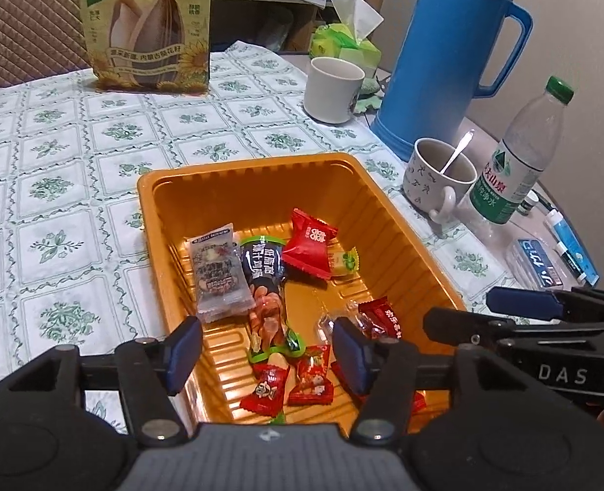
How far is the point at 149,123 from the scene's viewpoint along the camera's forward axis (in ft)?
1.46

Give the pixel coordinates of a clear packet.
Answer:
(218, 274)

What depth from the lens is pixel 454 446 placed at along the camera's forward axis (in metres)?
0.05

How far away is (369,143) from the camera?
520 mm

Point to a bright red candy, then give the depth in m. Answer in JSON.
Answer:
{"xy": [309, 245], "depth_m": 0.325}

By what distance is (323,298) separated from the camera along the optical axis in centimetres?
32.3

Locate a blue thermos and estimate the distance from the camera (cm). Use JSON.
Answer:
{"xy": [450, 42], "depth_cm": 39.5}

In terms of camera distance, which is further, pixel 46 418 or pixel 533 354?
pixel 533 354

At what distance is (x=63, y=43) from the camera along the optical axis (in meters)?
0.85

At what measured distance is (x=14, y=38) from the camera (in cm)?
72.9

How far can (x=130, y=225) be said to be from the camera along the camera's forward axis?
32.6 cm

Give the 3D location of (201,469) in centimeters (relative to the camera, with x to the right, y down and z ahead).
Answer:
(-1.5, 3.6, 4.9)

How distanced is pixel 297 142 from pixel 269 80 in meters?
0.20

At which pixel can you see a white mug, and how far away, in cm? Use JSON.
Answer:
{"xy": [333, 89], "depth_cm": 49.0}

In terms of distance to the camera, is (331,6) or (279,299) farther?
(331,6)

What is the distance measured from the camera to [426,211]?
427 millimetres

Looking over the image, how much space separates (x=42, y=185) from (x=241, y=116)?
0.950ft

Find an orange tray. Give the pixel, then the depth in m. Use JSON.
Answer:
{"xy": [160, 199], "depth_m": 0.288}

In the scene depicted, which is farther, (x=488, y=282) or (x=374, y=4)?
(x=374, y=4)

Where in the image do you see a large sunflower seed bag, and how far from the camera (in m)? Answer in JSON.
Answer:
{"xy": [147, 20], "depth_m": 0.404}

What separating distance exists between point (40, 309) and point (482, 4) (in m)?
0.58

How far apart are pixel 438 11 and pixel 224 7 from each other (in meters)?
1.15

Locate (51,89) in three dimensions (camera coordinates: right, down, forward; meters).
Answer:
(-0.412, -0.261, 0.465)
